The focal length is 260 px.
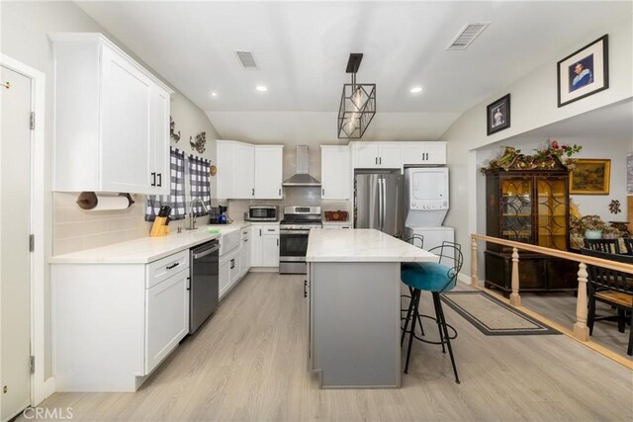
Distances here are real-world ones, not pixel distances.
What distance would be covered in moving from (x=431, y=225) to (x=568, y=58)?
286cm

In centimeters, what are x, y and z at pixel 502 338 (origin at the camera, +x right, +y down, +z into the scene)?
(179, 123, 251)

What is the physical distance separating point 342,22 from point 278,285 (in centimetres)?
345

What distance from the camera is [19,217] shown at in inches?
60.8

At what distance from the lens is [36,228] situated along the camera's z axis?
1626 millimetres

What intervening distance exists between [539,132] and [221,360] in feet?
14.2

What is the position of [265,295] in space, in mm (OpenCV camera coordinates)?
(-716, 1182, 3670)

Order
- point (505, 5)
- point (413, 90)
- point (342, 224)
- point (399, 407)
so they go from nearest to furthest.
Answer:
1. point (399, 407)
2. point (505, 5)
3. point (413, 90)
4. point (342, 224)

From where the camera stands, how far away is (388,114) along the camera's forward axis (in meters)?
4.46

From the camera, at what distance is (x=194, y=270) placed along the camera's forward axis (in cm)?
243

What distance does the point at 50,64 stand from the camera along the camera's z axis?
1.72m

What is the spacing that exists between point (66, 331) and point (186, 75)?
109 inches

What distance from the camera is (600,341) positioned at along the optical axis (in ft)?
8.05

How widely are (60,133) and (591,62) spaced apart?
13.5ft

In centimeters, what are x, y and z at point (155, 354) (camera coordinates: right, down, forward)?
(-115, 102, 186)

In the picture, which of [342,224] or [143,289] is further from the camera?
[342,224]

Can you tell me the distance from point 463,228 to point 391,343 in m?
3.11

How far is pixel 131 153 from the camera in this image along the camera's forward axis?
202 centimetres

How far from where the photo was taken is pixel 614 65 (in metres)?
2.04

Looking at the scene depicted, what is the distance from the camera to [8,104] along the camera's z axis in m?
1.49

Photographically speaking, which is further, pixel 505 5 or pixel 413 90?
pixel 413 90

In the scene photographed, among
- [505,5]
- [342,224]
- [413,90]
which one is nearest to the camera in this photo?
[505,5]

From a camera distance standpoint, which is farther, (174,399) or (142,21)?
(142,21)
